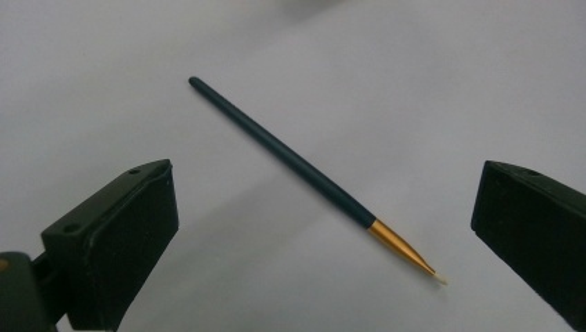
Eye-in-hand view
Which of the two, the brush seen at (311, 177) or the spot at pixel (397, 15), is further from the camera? I'd go with the spot at pixel (397, 15).
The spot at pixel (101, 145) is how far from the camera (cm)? 13.3 cm or so.
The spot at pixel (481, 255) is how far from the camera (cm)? Its depth is about 14.7 cm.
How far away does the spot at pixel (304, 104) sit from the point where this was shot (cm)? Roughly 15.5 cm.
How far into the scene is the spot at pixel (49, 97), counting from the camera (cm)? It's 13.5 cm away.
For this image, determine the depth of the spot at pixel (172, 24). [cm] 15.6 cm from the camera.
